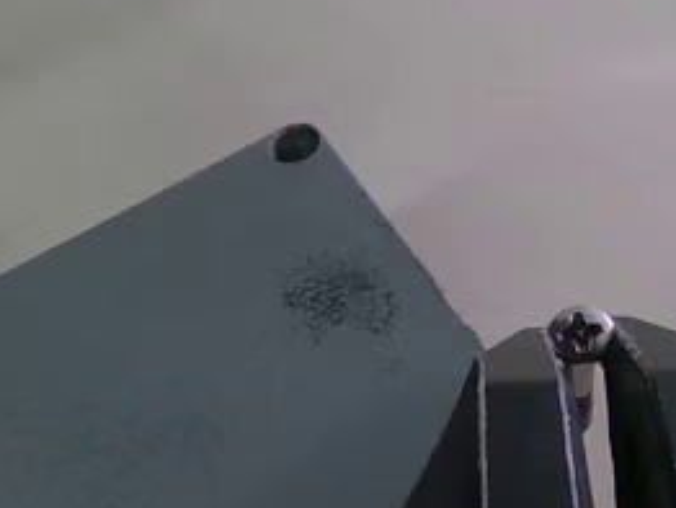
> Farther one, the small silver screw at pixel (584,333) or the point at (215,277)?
The point at (215,277).
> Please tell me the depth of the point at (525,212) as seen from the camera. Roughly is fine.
204 millimetres.
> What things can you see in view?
I can see a flat blue-grey panel with a hole near its corner, dark gripper parts and a silver cross-head screw.
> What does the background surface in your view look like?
It is a plain, pale greyish surface with a slight pinkish tint.
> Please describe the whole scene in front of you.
A flat blue-grey panel with a round hole near its top corner and a patch of dark, rough marks fills much of the left and centre. At the lower right are dark gripper parts with a shiny cross-head screw. Behind everything is a plain, pale surface.
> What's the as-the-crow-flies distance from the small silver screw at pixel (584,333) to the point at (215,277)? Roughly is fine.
52 millimetres.
